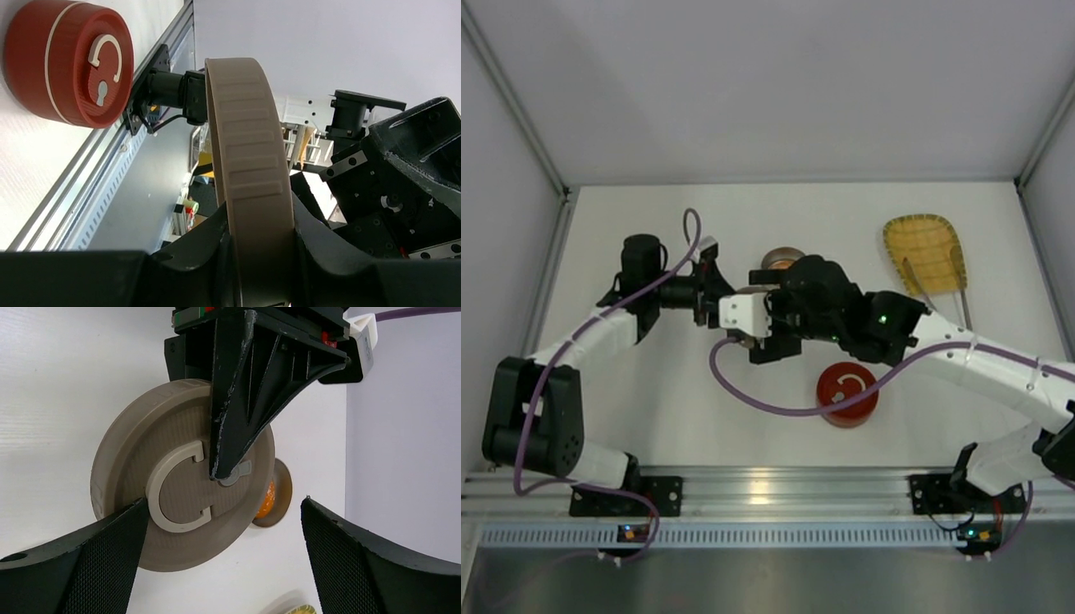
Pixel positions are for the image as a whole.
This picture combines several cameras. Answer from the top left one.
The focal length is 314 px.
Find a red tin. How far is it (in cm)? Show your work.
Position in the image: (68, 60)
Opposite edges: (60, 121), (76, 2)
Apparent size = √((76 − 60)² + (121 − 2)²) = 120 px
Physical size ≈ 10.4 cm
Depth = focal length × physical size ÷ apparent size = 314 × 10.4 ÷ 120 = 27.2 cm
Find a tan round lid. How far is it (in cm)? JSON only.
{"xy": [248, 180], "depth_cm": 9.1}
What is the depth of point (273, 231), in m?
0.09
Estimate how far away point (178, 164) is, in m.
0.91
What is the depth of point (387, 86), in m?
0.88
